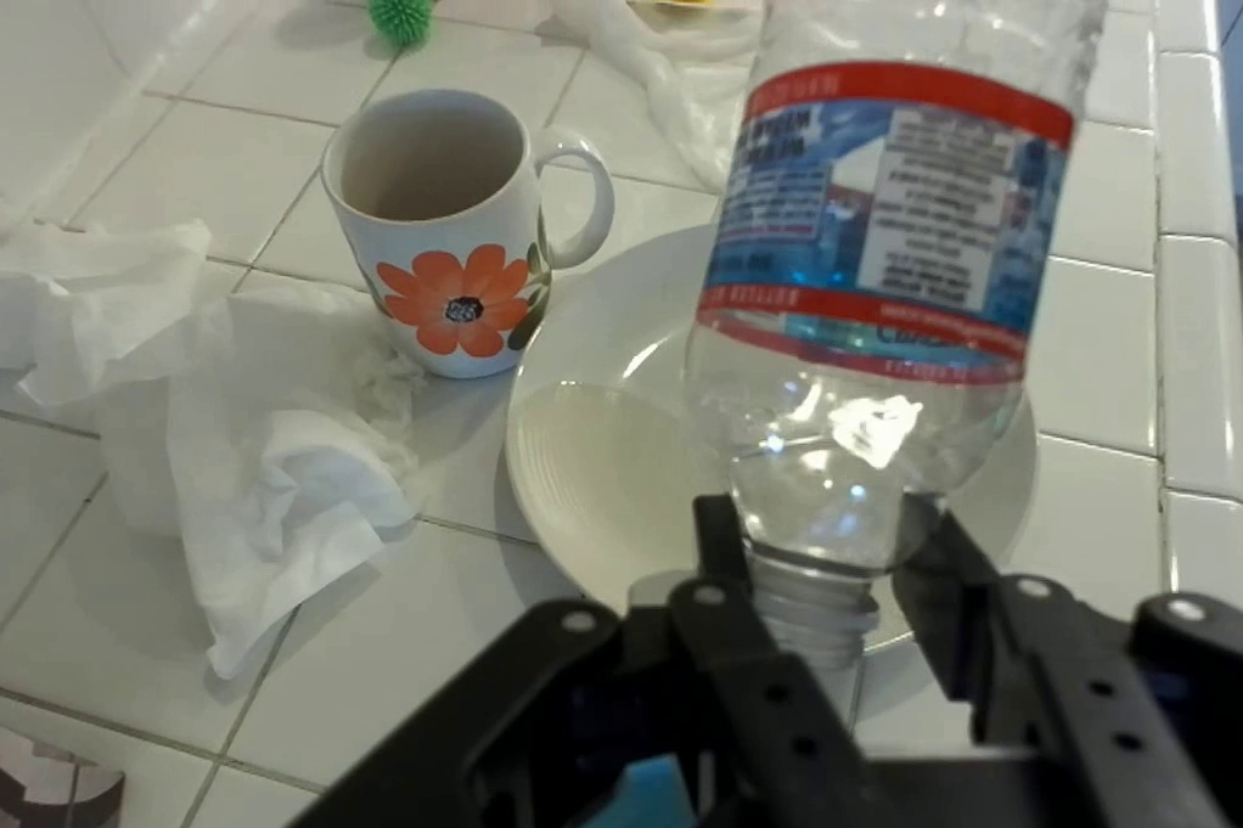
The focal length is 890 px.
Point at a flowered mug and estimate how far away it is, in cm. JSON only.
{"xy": [428, 243], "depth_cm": 33.6}
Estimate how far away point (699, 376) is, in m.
0.16
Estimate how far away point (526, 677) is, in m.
0.11
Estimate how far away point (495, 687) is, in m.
0.10
